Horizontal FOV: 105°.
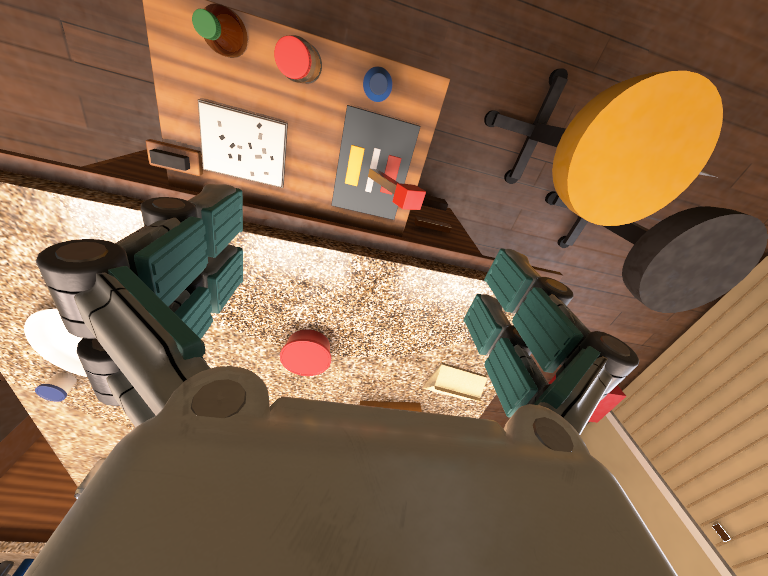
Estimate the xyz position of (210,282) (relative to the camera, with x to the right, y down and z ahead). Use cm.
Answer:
(-6.9, -0.2, 11.8)

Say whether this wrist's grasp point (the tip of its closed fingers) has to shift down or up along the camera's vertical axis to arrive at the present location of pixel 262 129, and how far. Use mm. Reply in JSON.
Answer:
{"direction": "up", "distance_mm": 341}

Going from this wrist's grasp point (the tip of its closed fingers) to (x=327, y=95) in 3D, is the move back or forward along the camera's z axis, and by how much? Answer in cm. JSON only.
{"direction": "forward", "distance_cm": 49.1}

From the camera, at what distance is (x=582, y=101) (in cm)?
140.2

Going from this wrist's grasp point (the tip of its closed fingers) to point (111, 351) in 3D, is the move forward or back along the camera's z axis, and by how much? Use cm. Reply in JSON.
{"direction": "back", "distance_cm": 8.7}

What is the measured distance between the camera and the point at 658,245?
1.064m

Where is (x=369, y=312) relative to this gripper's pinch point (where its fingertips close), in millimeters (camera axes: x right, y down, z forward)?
(-34, 81, 687)

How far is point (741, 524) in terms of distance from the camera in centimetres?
177.8

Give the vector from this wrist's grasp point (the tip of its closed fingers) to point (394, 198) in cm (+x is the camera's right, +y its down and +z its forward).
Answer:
(2.9, -17.2, 46.1)

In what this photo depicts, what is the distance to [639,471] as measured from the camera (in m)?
2.427

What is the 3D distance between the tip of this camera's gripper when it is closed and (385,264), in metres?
0.605

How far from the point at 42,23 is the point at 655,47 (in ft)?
8.372

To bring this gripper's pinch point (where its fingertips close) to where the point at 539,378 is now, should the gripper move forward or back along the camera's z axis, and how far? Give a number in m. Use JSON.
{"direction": "back", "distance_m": 0.031}

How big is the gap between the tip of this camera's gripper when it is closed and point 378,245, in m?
0.641

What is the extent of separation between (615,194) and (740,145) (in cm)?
135.9

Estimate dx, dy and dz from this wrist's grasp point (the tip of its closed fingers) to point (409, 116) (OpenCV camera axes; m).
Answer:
(0.064, -0.375, 0.519)

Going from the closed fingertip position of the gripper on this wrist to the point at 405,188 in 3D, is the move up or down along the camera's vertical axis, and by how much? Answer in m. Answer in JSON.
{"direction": "up", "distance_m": 0.182}

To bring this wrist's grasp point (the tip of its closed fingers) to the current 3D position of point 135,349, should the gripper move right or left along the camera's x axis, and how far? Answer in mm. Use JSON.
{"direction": "left", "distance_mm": 41}

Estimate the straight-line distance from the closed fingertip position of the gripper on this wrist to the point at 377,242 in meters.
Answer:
0.637

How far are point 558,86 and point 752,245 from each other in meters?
0.953
